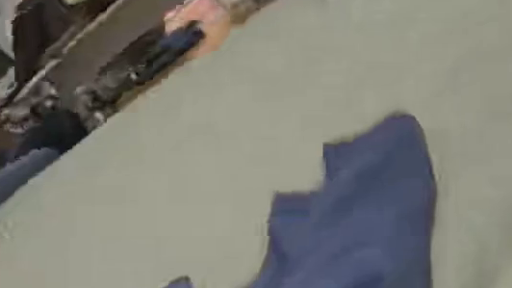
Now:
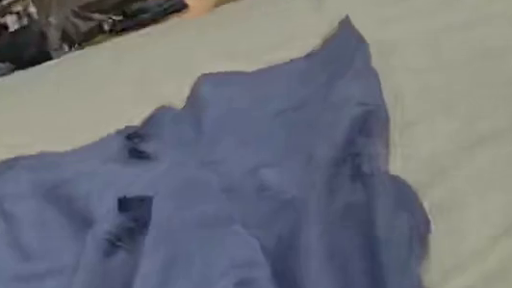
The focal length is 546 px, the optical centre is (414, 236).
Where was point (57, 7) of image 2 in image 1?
[77, 78]
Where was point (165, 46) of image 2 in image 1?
[179, 102]
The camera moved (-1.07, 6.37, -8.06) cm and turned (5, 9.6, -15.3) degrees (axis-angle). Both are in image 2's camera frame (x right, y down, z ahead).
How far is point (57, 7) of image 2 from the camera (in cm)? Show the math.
Same point in image 1: (77, 78)
Lens distortion: too large to triangulate
Depth ≈ 138.9 cm
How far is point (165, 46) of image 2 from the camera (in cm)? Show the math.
Same point in image 1: (179, 102)
Lens distortion: too large to triangulate
Depth ≈ 74.3 cm
